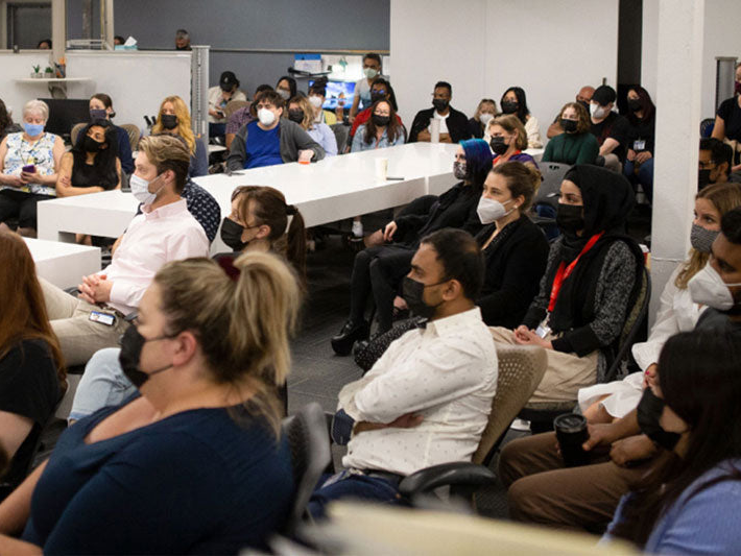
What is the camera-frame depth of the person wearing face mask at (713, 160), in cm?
705.9
